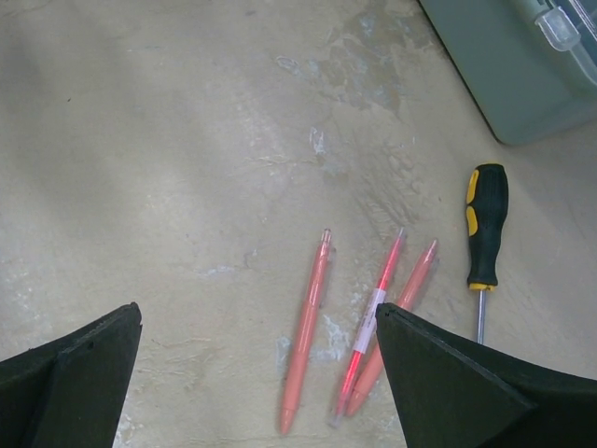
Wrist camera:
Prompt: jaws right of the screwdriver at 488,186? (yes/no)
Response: no

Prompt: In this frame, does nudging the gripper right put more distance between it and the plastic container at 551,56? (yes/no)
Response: no

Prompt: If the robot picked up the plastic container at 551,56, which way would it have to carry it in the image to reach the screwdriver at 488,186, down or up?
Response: down

